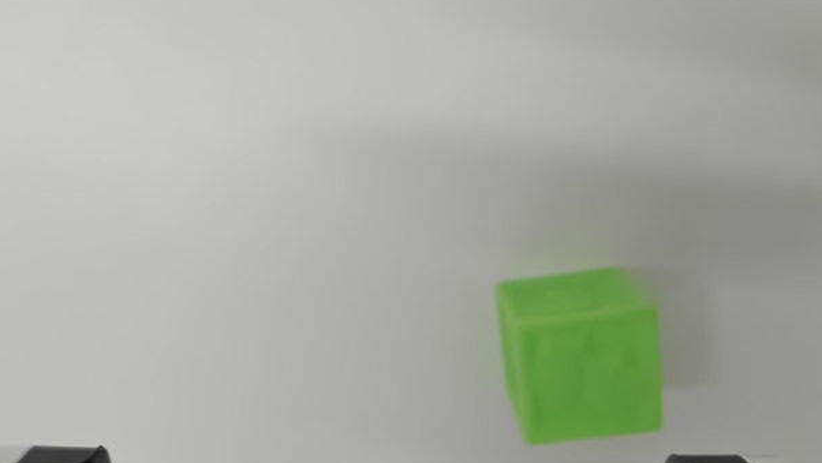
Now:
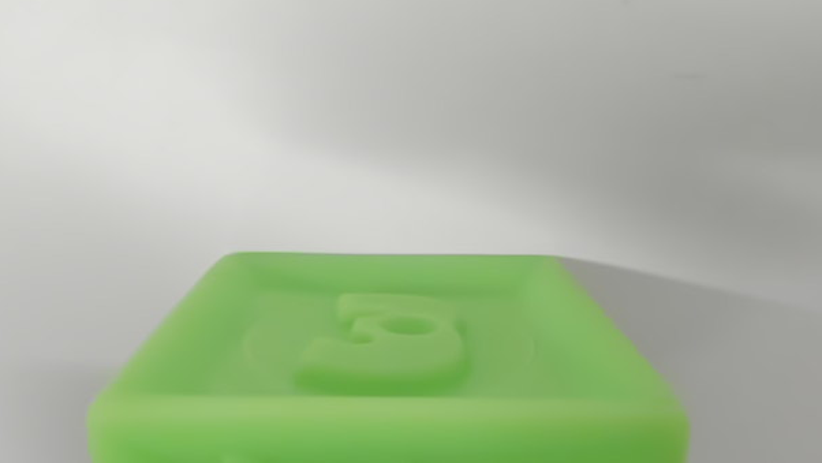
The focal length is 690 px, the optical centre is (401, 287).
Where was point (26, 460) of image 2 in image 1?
[432, 365]
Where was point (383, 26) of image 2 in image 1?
[549, 201]
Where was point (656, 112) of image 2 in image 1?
[643, 214]
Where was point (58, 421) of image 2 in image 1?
[444, 349]
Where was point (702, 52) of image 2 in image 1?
[655, 194]
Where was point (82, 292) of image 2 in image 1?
[452, 301]
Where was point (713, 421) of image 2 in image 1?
[682, 316]
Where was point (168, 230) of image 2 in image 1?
[481, 276]
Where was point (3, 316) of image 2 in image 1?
[425, 313]
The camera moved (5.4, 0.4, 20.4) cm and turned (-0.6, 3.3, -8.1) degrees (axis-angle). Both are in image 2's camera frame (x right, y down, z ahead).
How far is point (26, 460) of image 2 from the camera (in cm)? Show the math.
Match in image 1: (432, 365)
Lens distortion: small
Without the rotation = (432, 365) rotated by (0.6, -3.3, 8.1) degrees = (382, 358)
Shift in x = 382 - 26 = 356 px
Pixels from centre = 382 - 401 = -19 px
Depth = (focal length * move right - pixels from centre * move ahead) / shift = (690 * 5.4 - (-19) * 20.4) / 356 = (3726 - (-387.6)) / 356 = 4113.6 / 356 = 11.6 cm
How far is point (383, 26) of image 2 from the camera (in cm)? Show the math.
Match in image 1: (549, 201)
Lens distortion: small
Without the rotation = (549, 201) rotated by (0.6, -3.3, 8.1) degrees = (519, 213)
Shift in y = 213 - 26 = 187 px
Pixels from centre = 213 - 287 = -74 px
Depth = (focal length * move down - pixels from centre * move ahead) / shift = (690 * 0.4 - (-74) * 20.4) / 187 = (276 - (-1509.6)) / 187 = 1785.6 / 187 = 9.5 cm
